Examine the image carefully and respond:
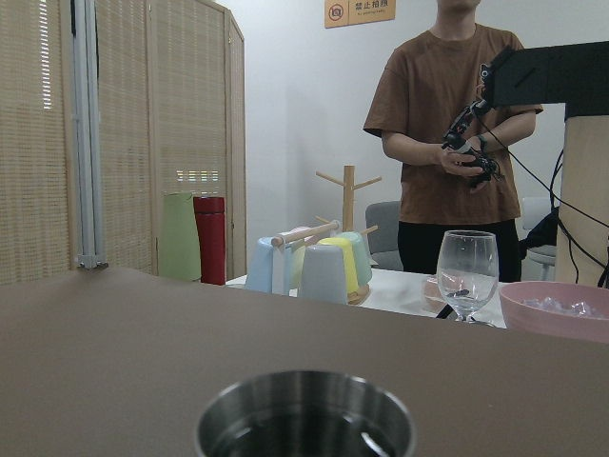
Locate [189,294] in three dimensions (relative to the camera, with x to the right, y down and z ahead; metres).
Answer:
(-0.157, 0.087, 0.605)

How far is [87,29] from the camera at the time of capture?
699 mm

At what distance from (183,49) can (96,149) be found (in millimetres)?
1083

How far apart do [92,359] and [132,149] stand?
1.19m

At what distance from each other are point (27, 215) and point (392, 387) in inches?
42.73

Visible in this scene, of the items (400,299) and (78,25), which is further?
(400,299)

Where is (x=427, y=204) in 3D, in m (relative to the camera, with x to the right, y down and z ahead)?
(0.412, -0.090, 1.488)

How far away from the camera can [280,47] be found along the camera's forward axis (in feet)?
8.54

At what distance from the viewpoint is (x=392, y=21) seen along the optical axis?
2.36 metres

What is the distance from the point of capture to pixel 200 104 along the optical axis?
1.75m

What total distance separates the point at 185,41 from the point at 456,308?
1.50 meters

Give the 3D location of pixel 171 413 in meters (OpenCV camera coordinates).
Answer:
(-0.094, 0.128, 0.310)

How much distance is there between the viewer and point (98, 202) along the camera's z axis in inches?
28.91

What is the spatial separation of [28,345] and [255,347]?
221mm

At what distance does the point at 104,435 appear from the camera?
11.18 inches

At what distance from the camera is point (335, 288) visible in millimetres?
650

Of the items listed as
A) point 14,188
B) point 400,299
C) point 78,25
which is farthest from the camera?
point 14,188

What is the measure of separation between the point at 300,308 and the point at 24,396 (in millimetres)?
300

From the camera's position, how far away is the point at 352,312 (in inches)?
21.14

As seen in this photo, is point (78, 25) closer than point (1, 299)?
No

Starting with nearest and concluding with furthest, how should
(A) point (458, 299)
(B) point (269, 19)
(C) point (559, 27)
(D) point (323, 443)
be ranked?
(D) point (323, 443)
(A) point (458, 299)
(C) point (559, 27)
(B) point (269, 19)

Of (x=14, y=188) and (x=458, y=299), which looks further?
(x=14, y=188)

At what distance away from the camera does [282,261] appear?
0.67 metres
